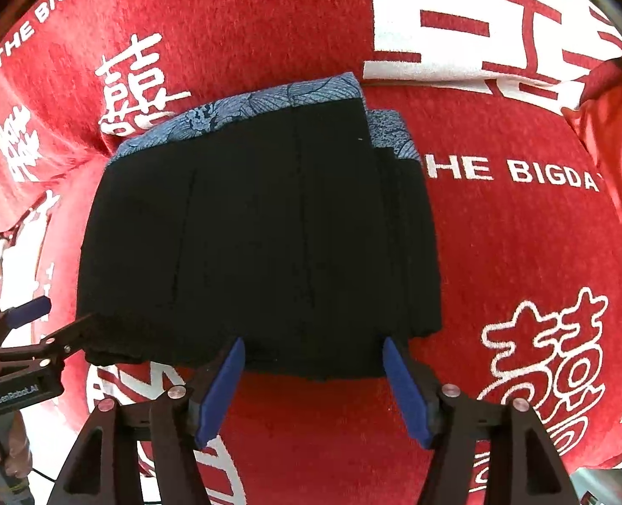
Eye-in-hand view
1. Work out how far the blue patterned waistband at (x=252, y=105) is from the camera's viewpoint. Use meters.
0.16 meters
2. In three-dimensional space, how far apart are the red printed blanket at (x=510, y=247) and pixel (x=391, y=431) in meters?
0.17 meters
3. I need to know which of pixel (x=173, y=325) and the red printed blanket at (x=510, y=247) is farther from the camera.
the red printed blanket at (x=510, y=247)
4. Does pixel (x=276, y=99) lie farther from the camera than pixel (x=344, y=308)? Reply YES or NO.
YES
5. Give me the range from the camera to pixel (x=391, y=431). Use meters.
0.15 meters
